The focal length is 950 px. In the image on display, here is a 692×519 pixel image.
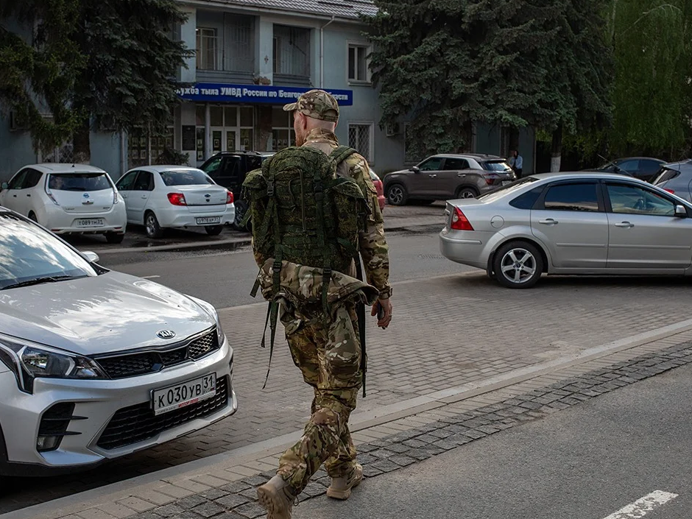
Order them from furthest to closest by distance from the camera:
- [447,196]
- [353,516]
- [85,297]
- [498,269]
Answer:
[447,196] → [498,269] → [85,297] → [353,516]

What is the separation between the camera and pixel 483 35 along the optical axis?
33413mm

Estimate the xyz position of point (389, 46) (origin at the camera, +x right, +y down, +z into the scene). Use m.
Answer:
(1.55, -7.73, 34.45)

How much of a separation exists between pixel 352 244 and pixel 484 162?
24.5 meters

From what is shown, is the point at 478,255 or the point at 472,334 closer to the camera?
the point at 472,334

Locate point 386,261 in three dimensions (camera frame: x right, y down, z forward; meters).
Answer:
(0.20, 0.01, 4.67)

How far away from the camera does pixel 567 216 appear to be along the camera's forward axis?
41.5ft

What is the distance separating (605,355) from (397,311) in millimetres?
3059

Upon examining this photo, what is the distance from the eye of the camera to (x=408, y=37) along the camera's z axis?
34132mm

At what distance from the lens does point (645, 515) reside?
4.74 metres

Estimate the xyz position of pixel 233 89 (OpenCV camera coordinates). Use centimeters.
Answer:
(-371, -563, 3128)

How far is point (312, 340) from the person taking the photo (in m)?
4.74

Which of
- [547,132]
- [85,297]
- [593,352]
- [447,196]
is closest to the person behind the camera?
[85,297]

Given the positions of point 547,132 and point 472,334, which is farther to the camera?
point 547,132

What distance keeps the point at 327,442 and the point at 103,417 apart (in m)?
1.24

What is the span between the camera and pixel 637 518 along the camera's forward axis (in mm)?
4711

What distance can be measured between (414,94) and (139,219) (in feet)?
53.1

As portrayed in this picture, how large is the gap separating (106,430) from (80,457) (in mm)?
189

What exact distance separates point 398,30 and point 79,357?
3091 centimetres

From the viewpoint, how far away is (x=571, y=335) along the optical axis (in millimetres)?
9547

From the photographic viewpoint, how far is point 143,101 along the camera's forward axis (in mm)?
24231

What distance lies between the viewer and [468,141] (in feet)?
112

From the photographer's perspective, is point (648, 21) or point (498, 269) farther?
point (648, 21)
